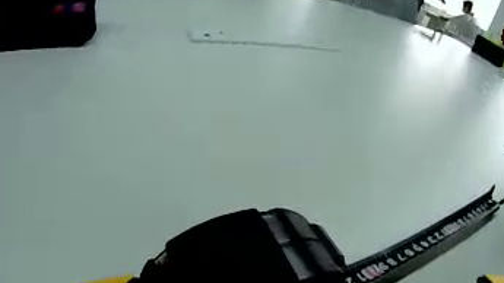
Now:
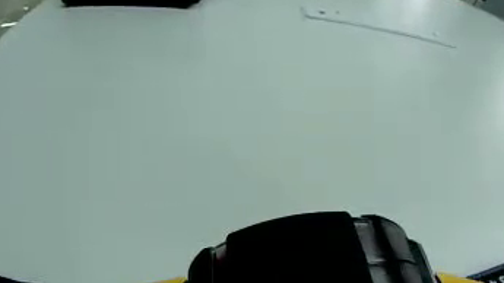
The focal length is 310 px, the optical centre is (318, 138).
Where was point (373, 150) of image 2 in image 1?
[275, 159]
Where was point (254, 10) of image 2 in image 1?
[146, 40]
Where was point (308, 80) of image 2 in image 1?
[205, 103]
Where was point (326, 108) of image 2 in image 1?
[226, 127]
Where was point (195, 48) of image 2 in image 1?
[95, 86]
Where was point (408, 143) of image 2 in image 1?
[306, 147]
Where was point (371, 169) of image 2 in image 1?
[277, 177]
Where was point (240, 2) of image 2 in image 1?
[131, 32]
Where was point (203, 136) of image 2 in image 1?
[119, 171]
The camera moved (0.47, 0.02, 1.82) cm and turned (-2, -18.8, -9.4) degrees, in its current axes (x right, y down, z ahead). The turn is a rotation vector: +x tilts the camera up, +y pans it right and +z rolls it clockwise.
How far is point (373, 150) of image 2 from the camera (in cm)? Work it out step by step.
Same point in image 1: (275, 159)
Lens distortion: small
With the camera's turn undone = (275, 159) rotated by (2, 18.8, 9.4) degrees = (375, 149)
Disparity in x = 375 - 373 = 2 px, too small to triangulate
Depth ≈ 24.8 cm
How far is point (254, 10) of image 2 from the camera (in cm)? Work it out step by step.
Same point in image 1: (146, 40)
Lens distortion: too large to triangulate
Depth ≈ 41.5 cm
